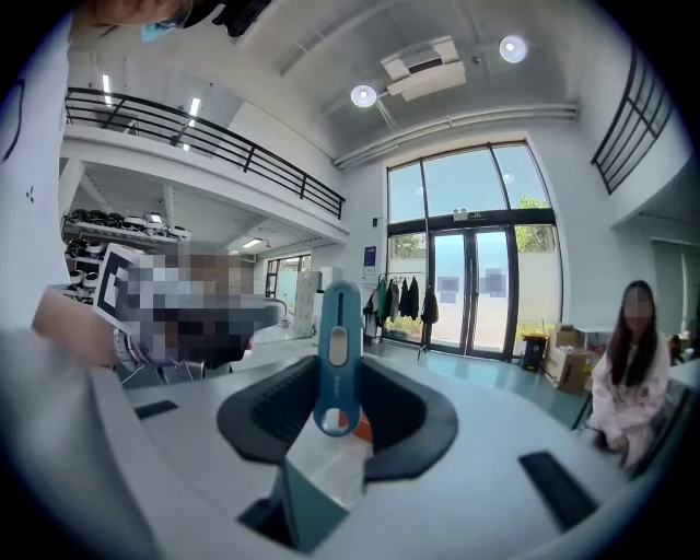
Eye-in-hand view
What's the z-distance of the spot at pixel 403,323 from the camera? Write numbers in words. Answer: Three hundred thirty-five centimetres
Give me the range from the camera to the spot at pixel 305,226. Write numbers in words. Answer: Three hundred eleven centimetres
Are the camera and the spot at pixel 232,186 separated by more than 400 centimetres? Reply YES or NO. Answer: NO
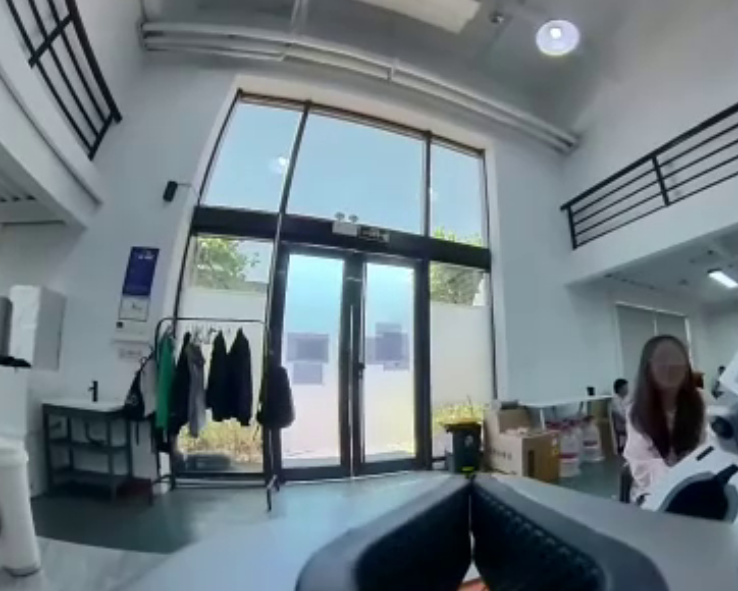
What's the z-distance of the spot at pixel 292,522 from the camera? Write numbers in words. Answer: One hundred ninety-three centimetres
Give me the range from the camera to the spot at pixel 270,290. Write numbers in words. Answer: Three hundred fifteen centimetres
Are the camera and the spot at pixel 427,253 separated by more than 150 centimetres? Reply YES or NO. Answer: YES
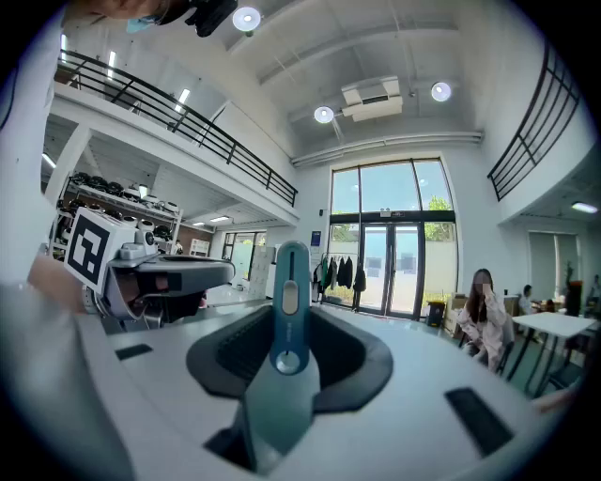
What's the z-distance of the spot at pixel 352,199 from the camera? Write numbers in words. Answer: Three hundred ninety-two centimetres
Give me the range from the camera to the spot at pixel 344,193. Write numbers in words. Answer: Four hundred eleven centimetres
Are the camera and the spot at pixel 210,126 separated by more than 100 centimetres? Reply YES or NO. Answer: YES
